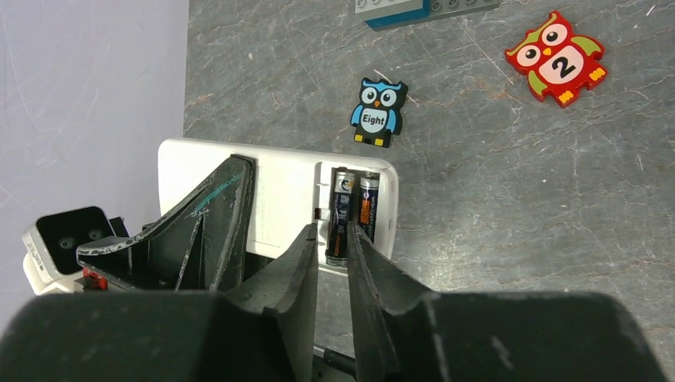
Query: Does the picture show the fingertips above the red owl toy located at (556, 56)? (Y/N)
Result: N
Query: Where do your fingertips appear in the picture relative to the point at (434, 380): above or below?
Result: above
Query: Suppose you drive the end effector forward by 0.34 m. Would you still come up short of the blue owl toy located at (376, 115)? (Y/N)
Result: N
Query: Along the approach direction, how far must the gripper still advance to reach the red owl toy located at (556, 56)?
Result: 18.3 cm
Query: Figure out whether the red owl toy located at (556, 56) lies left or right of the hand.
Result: right
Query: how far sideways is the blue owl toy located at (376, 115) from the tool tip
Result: right: 4.5 cm
